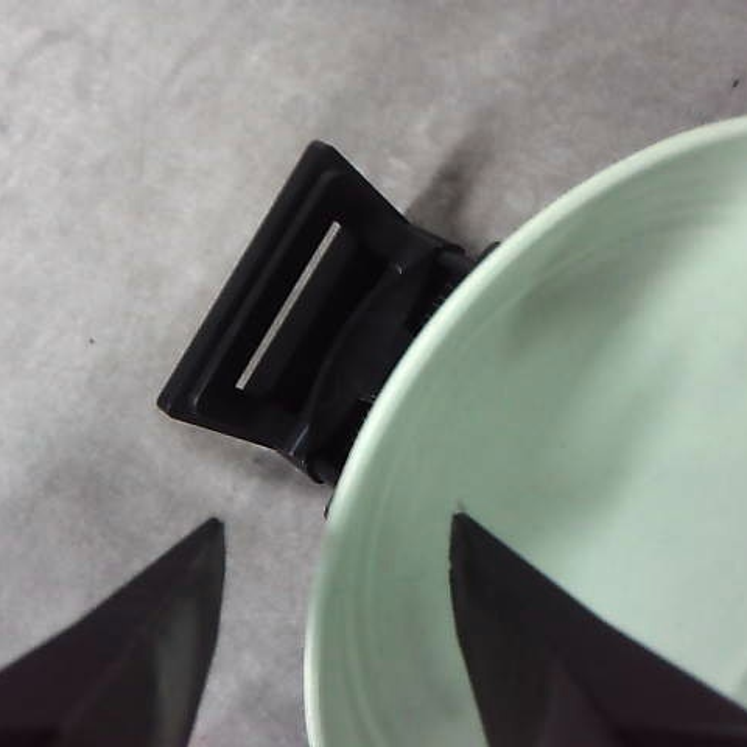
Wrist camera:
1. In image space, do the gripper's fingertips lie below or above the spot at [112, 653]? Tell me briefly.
The gripper's fingertips appear above the spot at [112, 653] in the frame.
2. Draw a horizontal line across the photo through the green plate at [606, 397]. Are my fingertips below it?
Yes.
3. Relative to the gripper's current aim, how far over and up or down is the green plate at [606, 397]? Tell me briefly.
Translate 2.5in to the right and 0.2in up.
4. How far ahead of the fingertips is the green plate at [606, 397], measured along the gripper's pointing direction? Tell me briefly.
Looks like 1.9in.
